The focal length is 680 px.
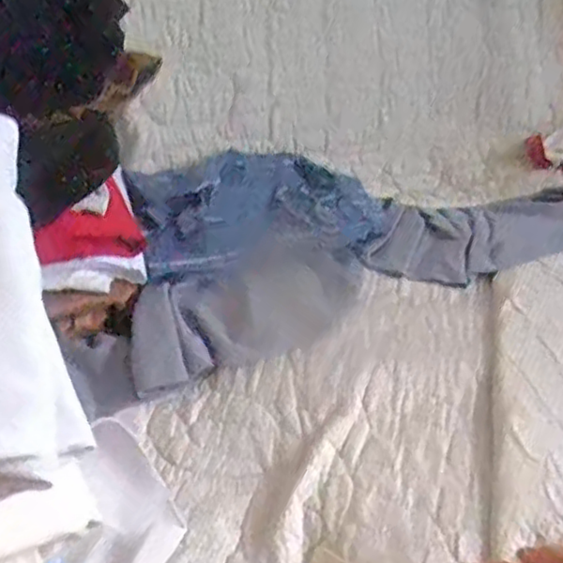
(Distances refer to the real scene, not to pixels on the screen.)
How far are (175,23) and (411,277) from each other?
12.91 inches

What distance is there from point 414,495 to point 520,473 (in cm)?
7.5

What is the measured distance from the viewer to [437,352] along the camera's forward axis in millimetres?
547

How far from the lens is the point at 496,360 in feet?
1.803

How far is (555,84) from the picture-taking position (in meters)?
0.808

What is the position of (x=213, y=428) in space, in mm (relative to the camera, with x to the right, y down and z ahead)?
(-48, 104, 491)

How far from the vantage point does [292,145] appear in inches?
29.13

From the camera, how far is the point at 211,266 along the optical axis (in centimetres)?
59.3

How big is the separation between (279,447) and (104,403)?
133 millimetres

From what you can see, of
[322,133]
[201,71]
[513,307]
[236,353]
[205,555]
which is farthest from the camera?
[322,133]

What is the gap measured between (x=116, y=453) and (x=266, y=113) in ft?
1.326

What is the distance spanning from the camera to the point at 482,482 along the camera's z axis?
46.1cm

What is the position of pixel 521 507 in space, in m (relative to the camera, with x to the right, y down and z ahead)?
(0.152, 0.143, 0.443)

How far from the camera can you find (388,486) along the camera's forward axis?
45.8 centimetres

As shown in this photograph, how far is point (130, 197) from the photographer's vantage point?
23.65 inches

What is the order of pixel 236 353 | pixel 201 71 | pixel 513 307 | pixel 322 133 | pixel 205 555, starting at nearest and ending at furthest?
pixel 205 555 < pixel 236 353 < pixel 513 307 < pixel 201 71 < pixel 322 133

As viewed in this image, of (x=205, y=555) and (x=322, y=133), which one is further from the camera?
(x=322, y=133)

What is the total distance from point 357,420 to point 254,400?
7.6 centimetres

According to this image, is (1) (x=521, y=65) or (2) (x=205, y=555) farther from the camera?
(1) (x=521, y=65)

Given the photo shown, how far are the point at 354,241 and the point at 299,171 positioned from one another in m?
0.113

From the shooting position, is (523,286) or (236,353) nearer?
(236,353)

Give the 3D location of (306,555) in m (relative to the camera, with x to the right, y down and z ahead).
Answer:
(0.015, 0.170, 0.435)

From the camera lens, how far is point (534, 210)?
72.0cm
